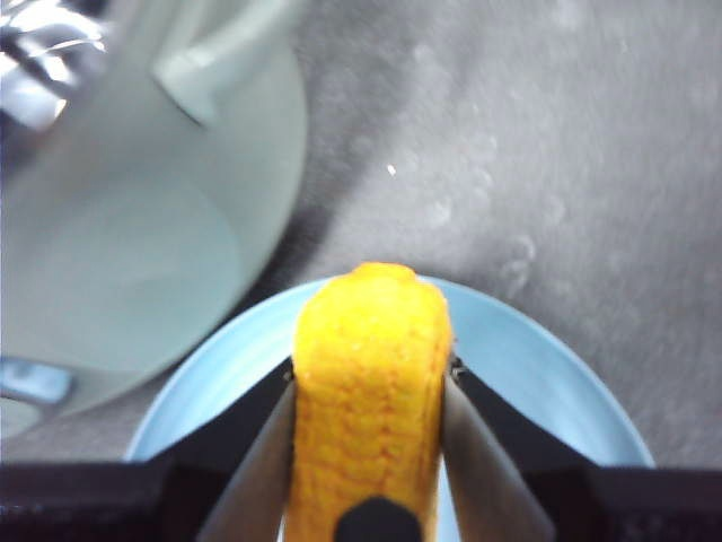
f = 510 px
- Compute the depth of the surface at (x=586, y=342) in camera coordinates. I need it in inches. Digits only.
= 8.1
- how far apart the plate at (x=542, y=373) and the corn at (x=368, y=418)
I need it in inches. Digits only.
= 4.4
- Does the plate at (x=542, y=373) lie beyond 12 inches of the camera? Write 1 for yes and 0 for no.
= 0
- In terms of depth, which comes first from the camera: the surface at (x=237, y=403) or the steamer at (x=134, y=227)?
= surface at (x=237, y=403)
